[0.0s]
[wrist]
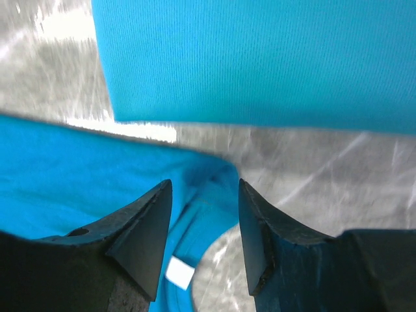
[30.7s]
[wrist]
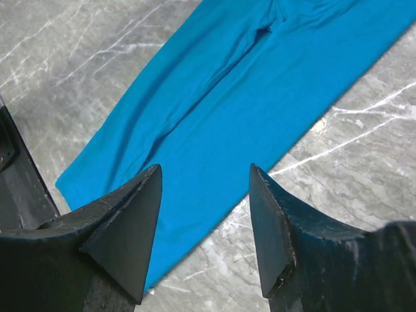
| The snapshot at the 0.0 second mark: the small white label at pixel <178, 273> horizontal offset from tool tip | Left: 2.4 cm. |
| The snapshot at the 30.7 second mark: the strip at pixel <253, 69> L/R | Right. |
